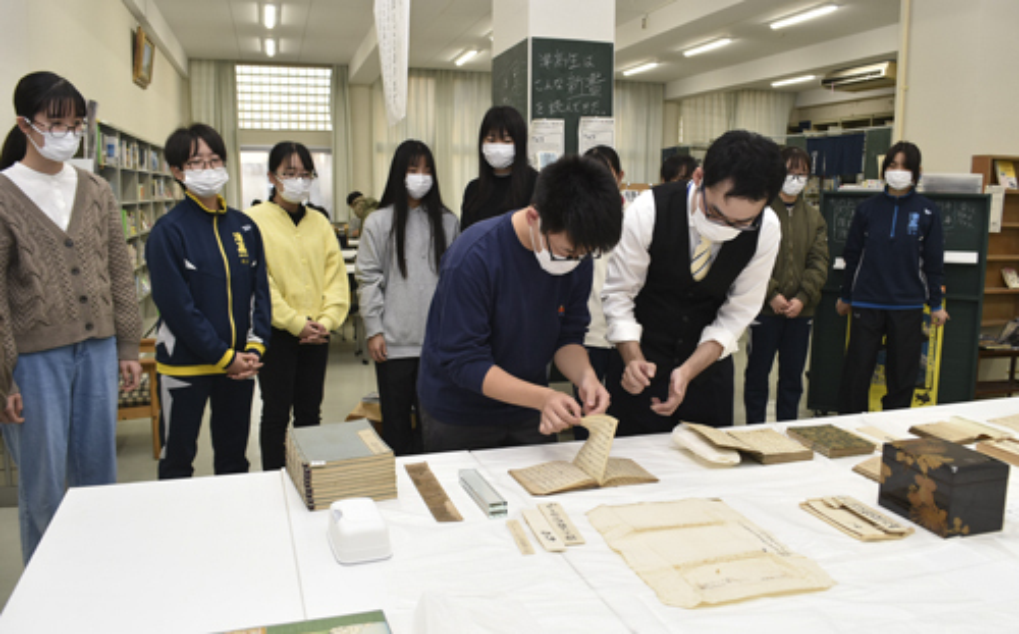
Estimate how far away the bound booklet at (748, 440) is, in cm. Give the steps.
Edges: (684, 424), (812, 457)
Physical span ≈ 31.7 cm
Span in the image = √((812 - 684)² + (457 - 424)²) = 132 px
Focal length ≈ 740 px
Depth = focal length × physical span / span in the image = 740 × 31.7 / 132 = 177.7 cm
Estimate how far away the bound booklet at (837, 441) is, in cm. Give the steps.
Edges: (787, 429), (875, 447)
Physical span ≈ 22.5 cm
Span in the image = √((875 - 787)² + (447 - 429)²) = 90 px
Depth = focal length × physical span / span in the image = 740 × 22.5 / 90 = 185.0 cm
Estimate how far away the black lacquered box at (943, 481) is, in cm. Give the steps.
Edges: (878, 486), (1007, 485)
Physical span ≈ 24.4 cm
Span in the image = √((1007 - 878)² + (486 - 485)²) = 129 px
Depth = focal length × physical span / span in the image = 740 × 24.4 / 129 = 140.0 cm
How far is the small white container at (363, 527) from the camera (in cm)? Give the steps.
Edges: (359, 497), (359, 564)
Physical span ≈ 11.2 cm
Span in the image = 564 - 497 = 67 px
Depth = focal length × physical span / span in the image = 740 × 11.2 / 67 = 123.7 cm
